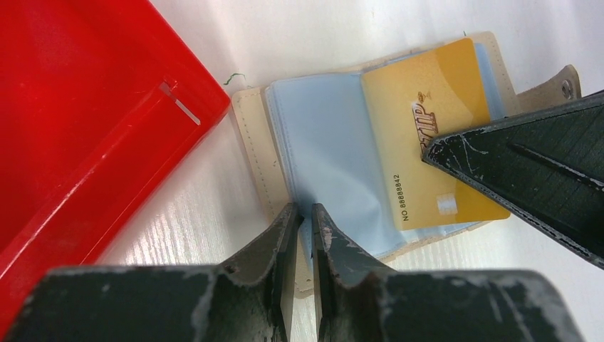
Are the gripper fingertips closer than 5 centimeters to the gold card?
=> No.
